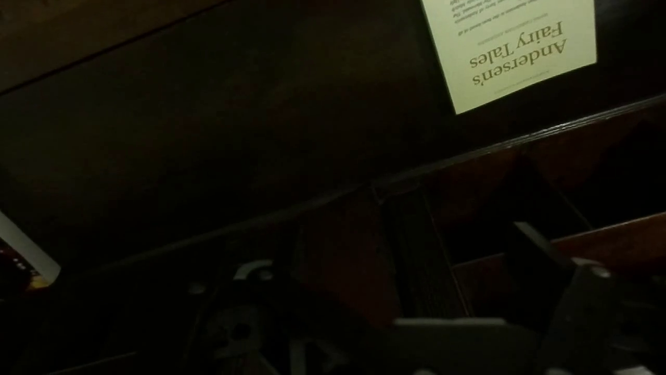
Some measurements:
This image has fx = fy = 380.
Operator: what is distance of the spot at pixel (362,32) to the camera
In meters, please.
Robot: Roughly 0.350 m.
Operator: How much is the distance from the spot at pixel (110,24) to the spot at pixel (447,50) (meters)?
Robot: About 0.301 m, straight-line.
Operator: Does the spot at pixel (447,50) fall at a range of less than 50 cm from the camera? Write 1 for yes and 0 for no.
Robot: 1
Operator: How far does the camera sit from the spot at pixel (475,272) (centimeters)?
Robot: About 34.0 cm.
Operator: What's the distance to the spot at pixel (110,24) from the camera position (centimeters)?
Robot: About 33.9 cm from the camera.
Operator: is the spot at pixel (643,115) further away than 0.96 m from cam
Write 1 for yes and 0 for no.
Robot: 0
